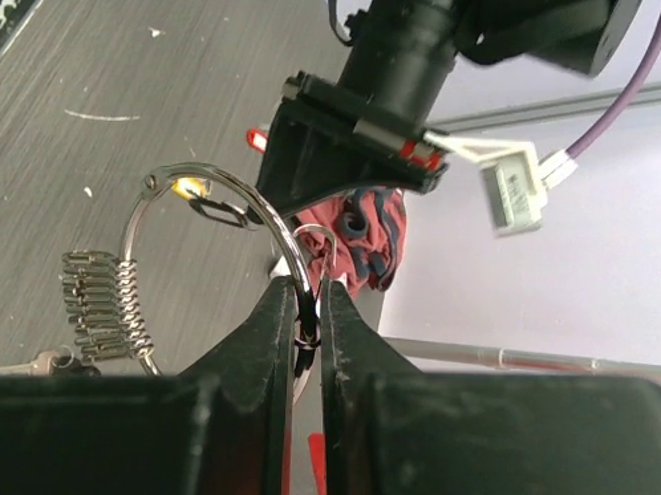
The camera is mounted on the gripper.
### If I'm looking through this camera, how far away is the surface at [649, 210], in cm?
Approximately 83.5 centimetres

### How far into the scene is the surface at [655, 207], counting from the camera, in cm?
Approximately 83.2 centimetres

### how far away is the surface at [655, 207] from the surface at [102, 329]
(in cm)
Approximately 89.1 centimetres

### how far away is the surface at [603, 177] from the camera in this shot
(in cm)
Approximately 89.8 centimetres

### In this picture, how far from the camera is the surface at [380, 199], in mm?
Approximately 787 millimetres

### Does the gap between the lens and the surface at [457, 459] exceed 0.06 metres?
No

